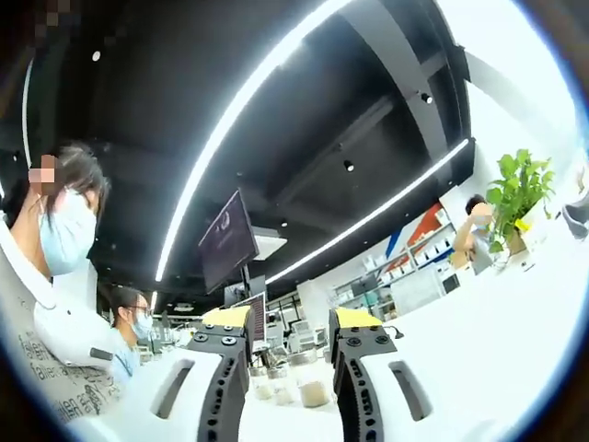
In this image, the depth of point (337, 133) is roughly 256.3 cm.
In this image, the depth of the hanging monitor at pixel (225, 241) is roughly 96.7 cm.
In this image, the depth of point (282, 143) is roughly 255.0 cm.
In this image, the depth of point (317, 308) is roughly 565.5 cm.
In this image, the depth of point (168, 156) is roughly 221.7 cm.
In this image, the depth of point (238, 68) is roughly 160.7 cm.
